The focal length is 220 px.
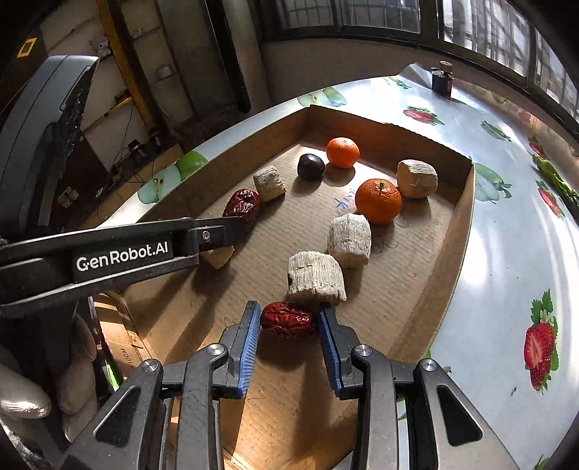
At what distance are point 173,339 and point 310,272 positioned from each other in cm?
10.6

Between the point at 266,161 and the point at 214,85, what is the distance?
1761mm

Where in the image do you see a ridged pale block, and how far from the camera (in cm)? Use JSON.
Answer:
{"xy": [316, 278], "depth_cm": 11.0}

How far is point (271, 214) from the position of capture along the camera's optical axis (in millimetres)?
179

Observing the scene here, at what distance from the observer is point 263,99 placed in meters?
1.559

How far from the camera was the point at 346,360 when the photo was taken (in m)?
0.073

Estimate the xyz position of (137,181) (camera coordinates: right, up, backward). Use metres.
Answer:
(-1.033, 0.473, -1.241)

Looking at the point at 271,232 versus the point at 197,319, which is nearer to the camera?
the point at 197,319

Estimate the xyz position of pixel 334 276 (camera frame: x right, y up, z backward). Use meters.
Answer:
(0.025, -0.014, -0.113)

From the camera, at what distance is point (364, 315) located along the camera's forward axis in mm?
124

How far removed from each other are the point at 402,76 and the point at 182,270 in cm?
64.3

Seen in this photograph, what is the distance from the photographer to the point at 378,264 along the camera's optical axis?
140mm

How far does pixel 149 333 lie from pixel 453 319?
8.49 inches

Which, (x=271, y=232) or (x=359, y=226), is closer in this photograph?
(x=359, y=226)

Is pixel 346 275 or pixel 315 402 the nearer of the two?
pixel 315 402

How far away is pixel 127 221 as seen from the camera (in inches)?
7.90

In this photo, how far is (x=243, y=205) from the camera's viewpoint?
15.9 cm

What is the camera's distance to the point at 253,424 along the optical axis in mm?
97
